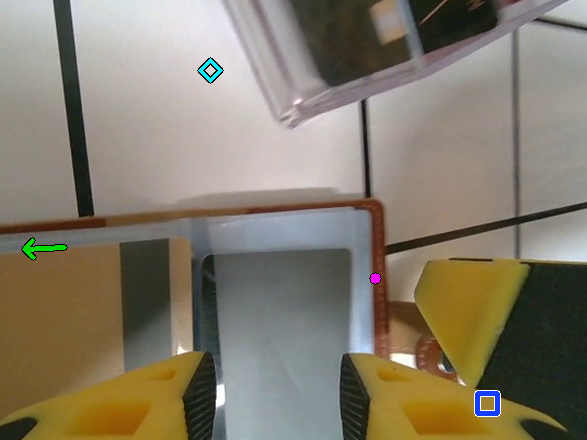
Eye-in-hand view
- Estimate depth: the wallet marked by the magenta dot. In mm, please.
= 161
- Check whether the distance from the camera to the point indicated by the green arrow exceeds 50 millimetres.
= Yes.
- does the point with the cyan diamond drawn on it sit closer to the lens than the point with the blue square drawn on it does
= No.
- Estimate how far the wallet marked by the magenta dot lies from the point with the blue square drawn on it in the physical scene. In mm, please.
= 91
